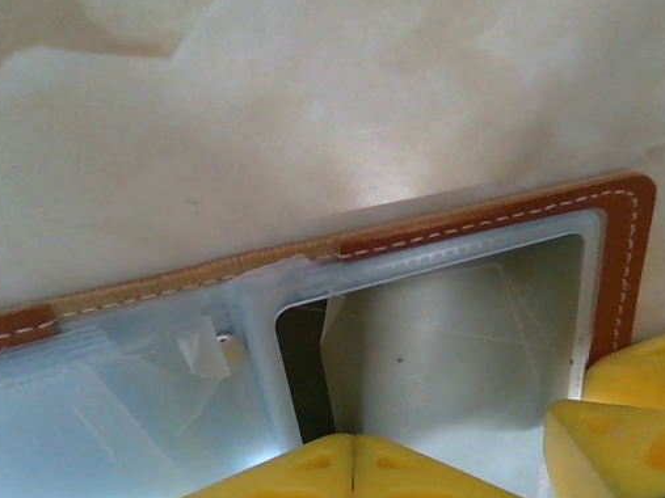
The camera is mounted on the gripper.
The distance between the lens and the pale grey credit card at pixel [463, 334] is 3.7 inches.
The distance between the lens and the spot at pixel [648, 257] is 4.0 inches.
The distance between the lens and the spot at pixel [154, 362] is 3.3 inches.
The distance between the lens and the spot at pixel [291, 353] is 3.4 inches.
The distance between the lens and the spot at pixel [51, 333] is 3.1 inches.
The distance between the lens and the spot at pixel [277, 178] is 3.1 inches.
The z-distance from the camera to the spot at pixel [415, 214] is 3.4 inches.
